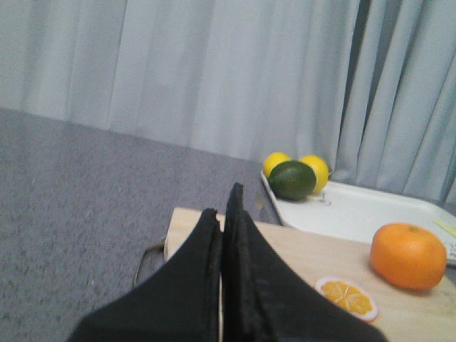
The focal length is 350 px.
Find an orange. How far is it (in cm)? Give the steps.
Pixel: (407, 254)
Endpoints: (401, 287), (415, 225)
Size in the image = √((415 − 401)² + (287 − 225)²) = 64 px
Real size ≈ 6.7 cm
Distance from the camera = focal length × real size / size in the image = 350 × 6.7 / 64 = 36.6 cm
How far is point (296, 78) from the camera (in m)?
0.754
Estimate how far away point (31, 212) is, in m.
0.369
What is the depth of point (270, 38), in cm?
73.2
